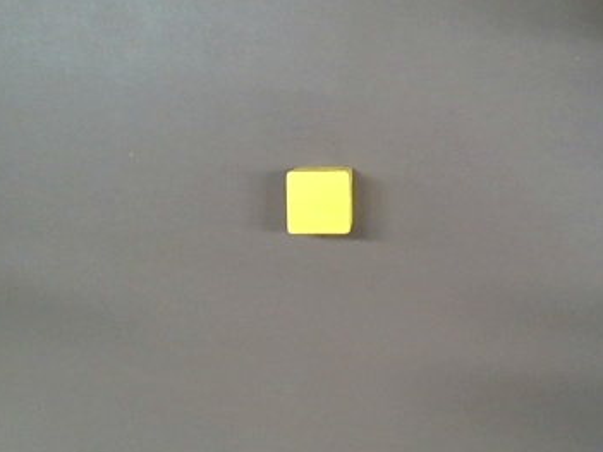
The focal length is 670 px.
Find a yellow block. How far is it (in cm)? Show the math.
Location: (320, 189)
Endpoints: (319, 167), (319, 234)
Size in pixels = 234 − 167 = 67 px
Physical size ≈ 5.3 cm
Depth = focal length × physical size ÷ size in pixels = 670 × 5.3 ÷ 67 = 53.0 cm
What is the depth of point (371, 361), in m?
0.59
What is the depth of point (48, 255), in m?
0.59
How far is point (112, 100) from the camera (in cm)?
56.2
